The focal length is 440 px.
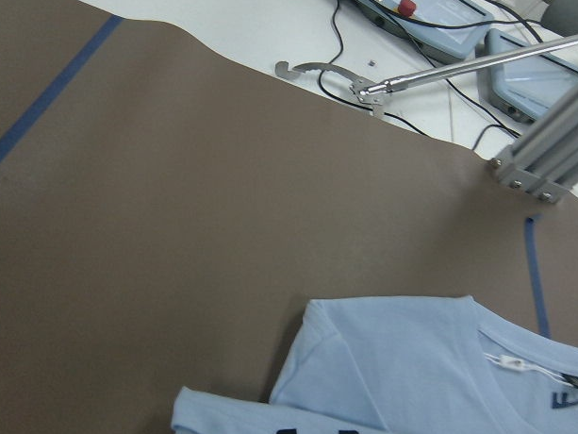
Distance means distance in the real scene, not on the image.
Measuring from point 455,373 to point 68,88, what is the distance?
1.158 ft

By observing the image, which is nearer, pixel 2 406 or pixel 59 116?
pixel 2 406

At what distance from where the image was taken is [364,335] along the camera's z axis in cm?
30.7

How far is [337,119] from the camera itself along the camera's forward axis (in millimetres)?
420

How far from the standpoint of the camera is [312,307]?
0.997 feet

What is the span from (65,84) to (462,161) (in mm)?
373

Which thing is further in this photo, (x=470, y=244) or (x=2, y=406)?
(x=470, y=244)

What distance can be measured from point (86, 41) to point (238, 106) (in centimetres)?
13.0

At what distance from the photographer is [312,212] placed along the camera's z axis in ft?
1.15

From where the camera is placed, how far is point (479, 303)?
366 mm

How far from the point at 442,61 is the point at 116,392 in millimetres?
728

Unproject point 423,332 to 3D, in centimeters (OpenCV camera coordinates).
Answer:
(10.1, 8.7, 32.9)

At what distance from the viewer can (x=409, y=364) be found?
0.31m

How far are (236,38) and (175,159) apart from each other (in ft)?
1.11

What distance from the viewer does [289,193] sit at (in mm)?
350

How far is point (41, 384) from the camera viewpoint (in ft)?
0.73

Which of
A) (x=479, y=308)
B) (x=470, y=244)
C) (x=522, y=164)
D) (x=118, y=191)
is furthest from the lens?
(x=522, y=164)

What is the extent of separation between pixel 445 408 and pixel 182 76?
32.7 centimetres

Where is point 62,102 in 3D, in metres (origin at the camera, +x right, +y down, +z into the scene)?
(-0.162, -0.082, 0.315)

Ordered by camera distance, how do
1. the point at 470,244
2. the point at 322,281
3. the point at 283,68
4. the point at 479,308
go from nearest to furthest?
the point at 322,281, the point at 479,308, the point at 470,244, the point at 283,68

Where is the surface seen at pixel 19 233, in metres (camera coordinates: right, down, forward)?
(-0.159, 0.010, 0.257)

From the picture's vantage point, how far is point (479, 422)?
0.31 meters

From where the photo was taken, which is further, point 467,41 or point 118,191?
point 467,41
